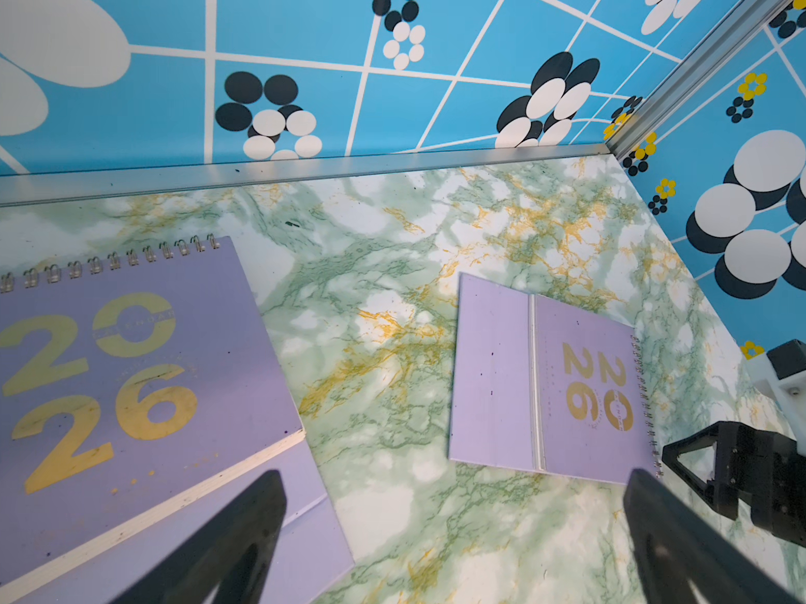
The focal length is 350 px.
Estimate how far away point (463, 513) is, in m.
0.24
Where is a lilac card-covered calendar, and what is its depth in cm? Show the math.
Location: (551, 410)
Edge pixels: (547, 472), (569, 305)
Size in the image = √((569 - 547)² + (472 - 305)²) = 168 px
Real size ≈ 16.1 cm
Distance from the camera = focal length × real size / size in the image = 350 × 16.1 / 168 = 33.5 cm
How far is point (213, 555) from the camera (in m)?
0.07
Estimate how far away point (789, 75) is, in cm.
46.6
